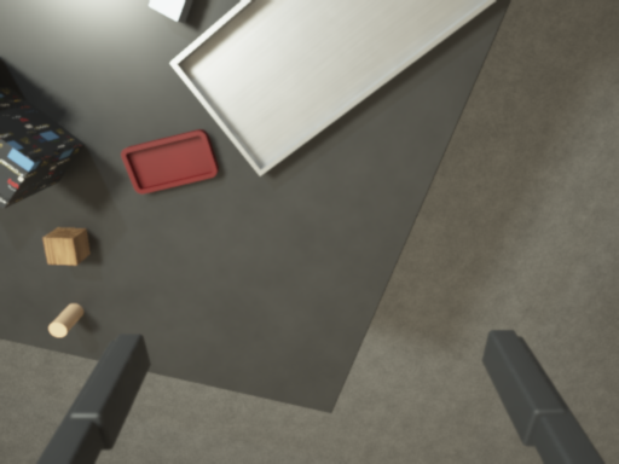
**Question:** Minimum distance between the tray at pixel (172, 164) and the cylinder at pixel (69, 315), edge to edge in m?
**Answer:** ~0.166 m

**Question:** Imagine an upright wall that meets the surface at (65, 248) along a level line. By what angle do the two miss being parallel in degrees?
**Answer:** ~90 degrees

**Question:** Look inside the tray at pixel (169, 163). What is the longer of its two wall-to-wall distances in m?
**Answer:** ~0.077 m

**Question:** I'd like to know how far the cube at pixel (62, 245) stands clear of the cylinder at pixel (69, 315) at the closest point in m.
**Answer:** ~0.065 m

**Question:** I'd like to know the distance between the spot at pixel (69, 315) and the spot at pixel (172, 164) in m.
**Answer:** ~0.209 m

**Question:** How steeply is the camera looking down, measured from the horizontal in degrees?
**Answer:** ~68 degrees

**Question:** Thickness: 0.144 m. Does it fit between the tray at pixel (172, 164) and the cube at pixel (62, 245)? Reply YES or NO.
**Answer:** NO

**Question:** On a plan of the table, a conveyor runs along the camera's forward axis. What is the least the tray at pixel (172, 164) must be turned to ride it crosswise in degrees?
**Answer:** ~13 degrees

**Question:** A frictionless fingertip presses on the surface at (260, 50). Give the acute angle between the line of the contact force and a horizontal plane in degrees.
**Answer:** ~90 degrees

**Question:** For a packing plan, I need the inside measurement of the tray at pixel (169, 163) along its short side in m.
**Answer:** ~0.038 m

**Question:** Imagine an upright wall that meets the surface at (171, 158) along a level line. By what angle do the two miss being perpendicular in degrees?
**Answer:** ~0 degrees

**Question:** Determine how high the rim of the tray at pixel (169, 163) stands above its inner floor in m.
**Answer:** ~0.008 m

